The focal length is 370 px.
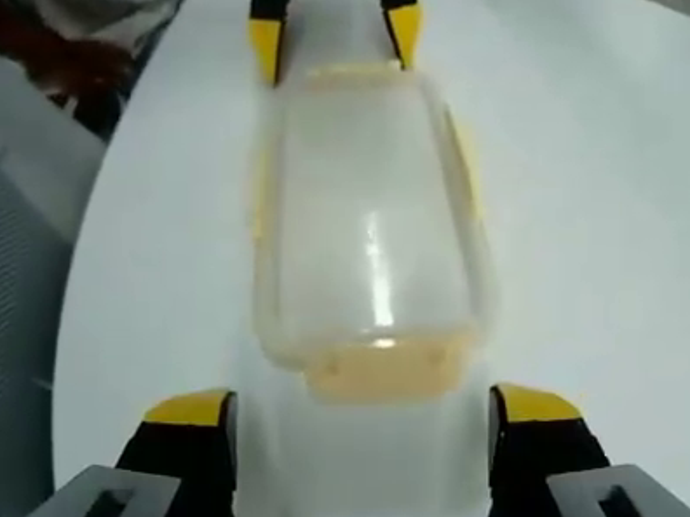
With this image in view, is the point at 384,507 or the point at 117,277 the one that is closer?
the point at 384,507

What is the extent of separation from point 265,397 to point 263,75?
0.210m

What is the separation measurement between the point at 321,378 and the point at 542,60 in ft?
0.920

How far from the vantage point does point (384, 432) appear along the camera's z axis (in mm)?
144

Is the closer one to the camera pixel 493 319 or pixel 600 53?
pixel 493 319

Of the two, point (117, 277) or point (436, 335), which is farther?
point (117, 277)

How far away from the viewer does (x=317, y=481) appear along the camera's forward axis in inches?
5.38

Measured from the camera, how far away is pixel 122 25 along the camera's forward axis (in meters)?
0.425

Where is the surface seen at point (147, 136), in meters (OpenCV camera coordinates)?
(-0.139, -0.081, 0.221)

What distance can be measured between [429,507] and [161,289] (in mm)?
164

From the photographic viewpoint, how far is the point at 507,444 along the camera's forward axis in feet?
0.254

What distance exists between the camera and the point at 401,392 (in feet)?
0.492

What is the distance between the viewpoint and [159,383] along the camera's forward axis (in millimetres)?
156

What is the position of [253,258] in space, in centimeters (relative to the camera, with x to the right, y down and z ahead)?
(-4.5, 0.1, 18.0)

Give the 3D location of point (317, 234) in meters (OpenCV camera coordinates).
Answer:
(-0.013, -0.012, 0.183)

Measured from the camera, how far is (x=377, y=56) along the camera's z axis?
23.9 cm

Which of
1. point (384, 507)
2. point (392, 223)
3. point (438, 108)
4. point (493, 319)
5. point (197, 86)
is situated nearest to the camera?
point (384, 507)

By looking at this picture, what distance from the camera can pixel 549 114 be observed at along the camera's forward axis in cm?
21.0

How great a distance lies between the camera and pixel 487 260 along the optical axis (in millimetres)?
172

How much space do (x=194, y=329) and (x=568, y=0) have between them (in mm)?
473

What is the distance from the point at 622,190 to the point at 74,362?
0.342m

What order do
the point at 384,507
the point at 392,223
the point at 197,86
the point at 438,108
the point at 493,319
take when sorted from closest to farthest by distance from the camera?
the point at 384,507
the point at 493,319
the point at 392,223
the point at 438,108
the point at 197,86

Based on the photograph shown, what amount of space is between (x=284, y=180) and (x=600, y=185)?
0.190 meters
